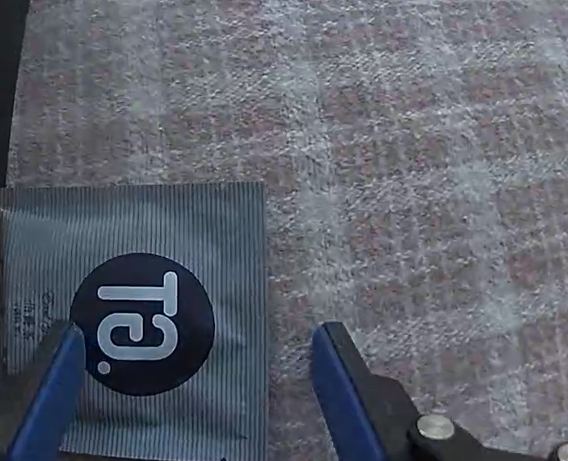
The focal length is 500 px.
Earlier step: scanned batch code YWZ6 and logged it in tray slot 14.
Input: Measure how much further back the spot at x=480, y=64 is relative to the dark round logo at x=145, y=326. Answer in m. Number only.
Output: 0.022
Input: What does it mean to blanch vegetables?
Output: Boil briefly, then cool in ice water.
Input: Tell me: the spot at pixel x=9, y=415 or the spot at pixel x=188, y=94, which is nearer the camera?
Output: spot at pixel x=9, y=415
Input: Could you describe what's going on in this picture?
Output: A ridged, silvery-grey packet with a printed logo lies on a plaid-patterned fabric surface. Two gripper fingers reach in from the bottom of the view, one of them over the packet.
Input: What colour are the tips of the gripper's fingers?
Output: The gripper's fingertips are blue.
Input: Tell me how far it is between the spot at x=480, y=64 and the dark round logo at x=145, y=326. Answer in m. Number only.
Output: 0.125
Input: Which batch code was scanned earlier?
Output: YWZ6
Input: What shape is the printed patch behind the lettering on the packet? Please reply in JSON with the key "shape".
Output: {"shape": "circle"}
